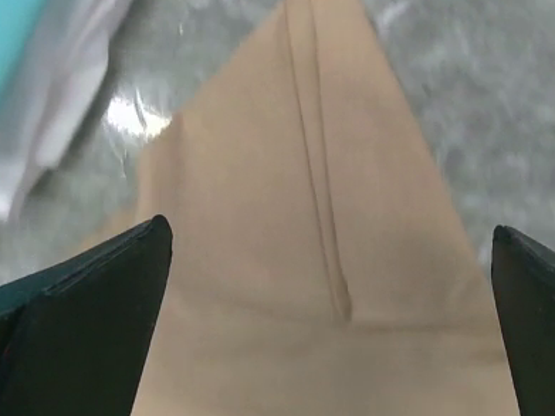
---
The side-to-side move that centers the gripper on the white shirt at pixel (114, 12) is 93 mm left.
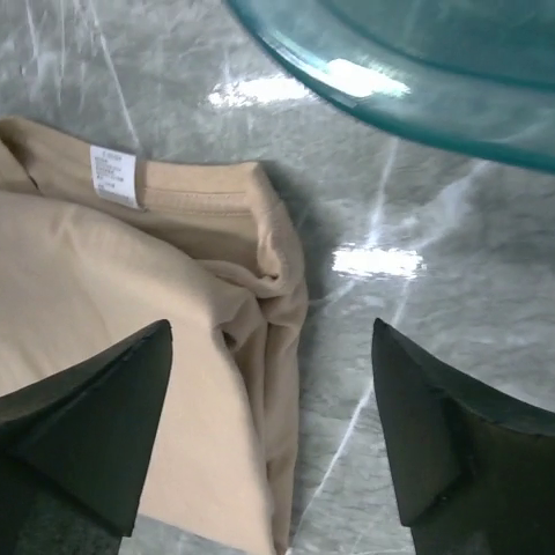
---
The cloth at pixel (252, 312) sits 43 mm from the gripper's fingertips.
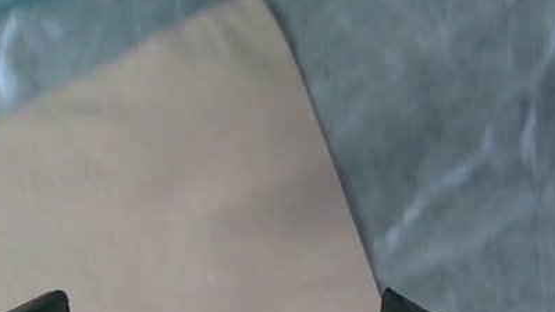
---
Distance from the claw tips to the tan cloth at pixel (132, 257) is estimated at 100 mm.
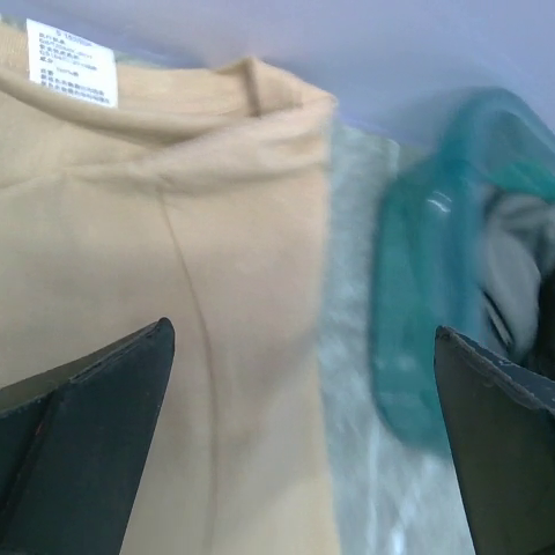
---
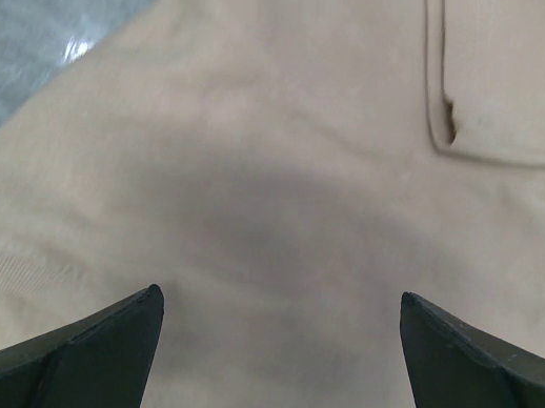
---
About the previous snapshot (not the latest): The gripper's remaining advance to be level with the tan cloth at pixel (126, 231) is 54 mm.
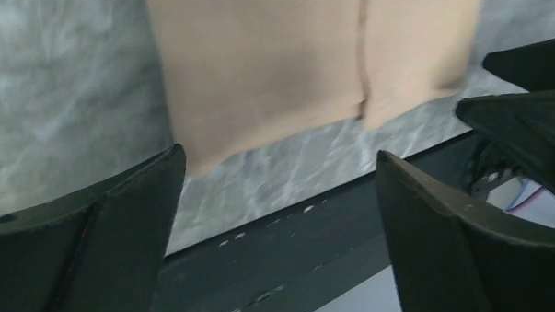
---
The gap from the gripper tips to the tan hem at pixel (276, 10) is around 77 mm.
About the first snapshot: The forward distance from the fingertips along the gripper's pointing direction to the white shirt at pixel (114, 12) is 111 mm.
